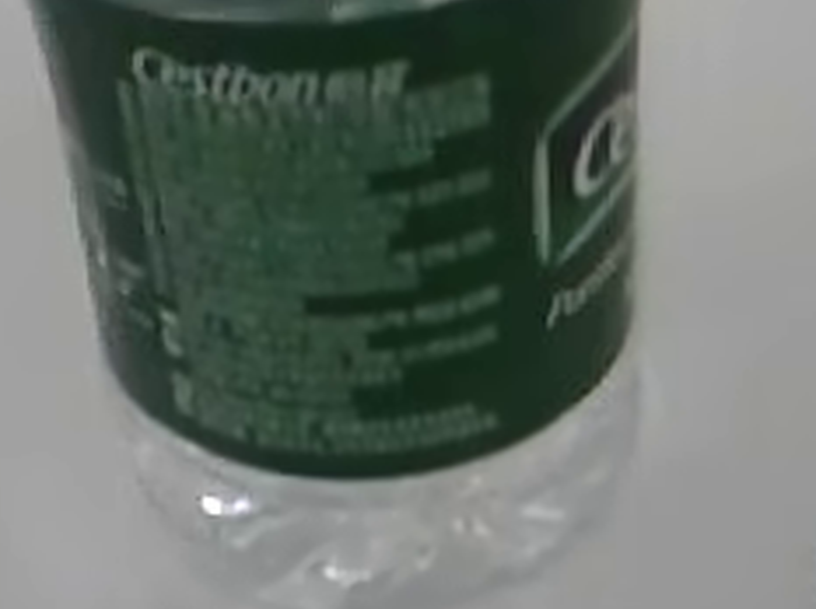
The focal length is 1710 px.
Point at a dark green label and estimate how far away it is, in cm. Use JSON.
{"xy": [358, 229], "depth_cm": 15.1}
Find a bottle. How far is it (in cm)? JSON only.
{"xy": [397, 64], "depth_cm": 14.2}
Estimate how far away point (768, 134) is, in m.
0.249
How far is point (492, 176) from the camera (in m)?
0.151
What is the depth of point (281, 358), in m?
0.161
